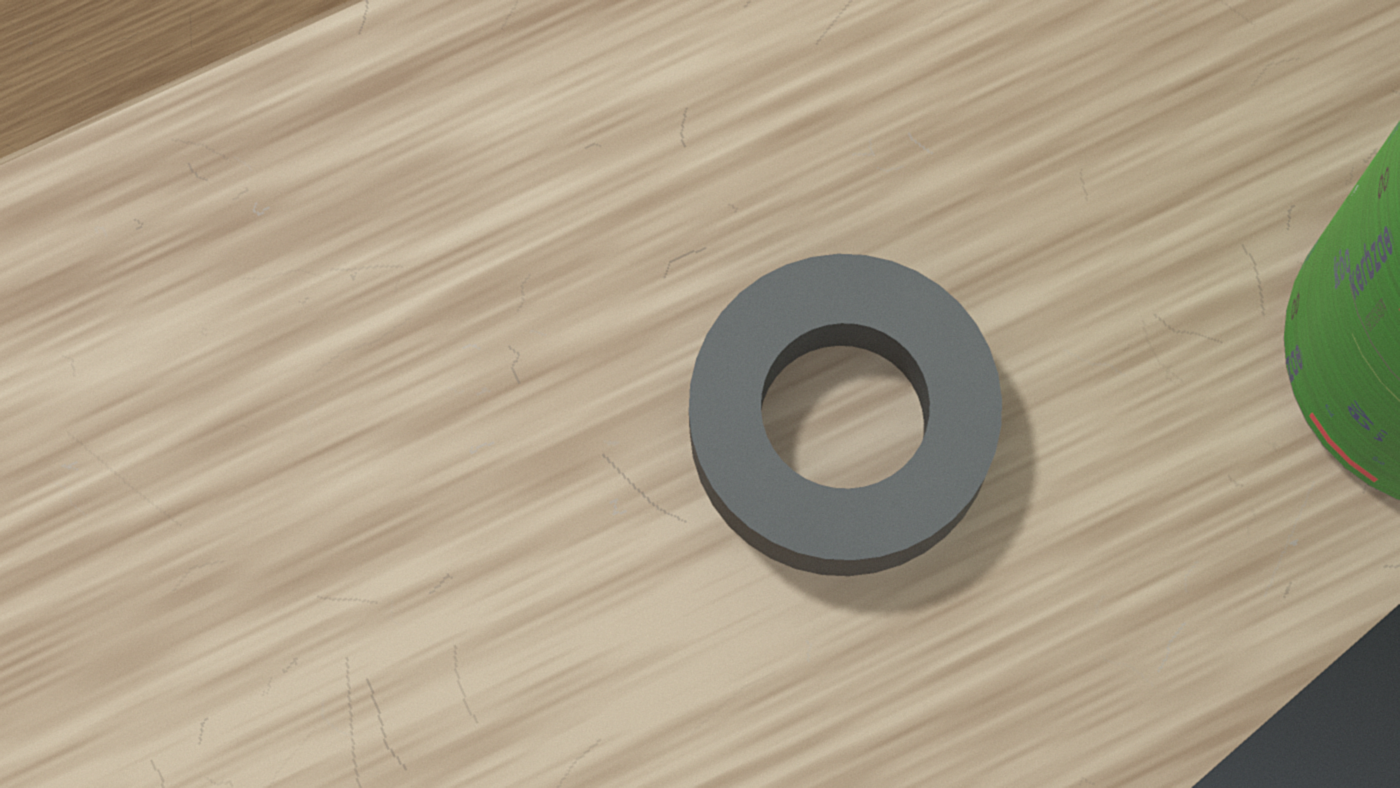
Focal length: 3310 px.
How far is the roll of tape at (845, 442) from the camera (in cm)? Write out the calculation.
Physical size ≈ 6.1 cm
Opposite edges: (845, 254), (845, 575)
Size in pixels = 575 − 254 = 321 px
Distance = focal length × physical size / size in pixels = 3310 × 6.1 / 321 = 62.9 cm
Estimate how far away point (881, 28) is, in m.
0.66
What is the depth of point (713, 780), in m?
0.63
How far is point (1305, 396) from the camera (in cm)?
63.2
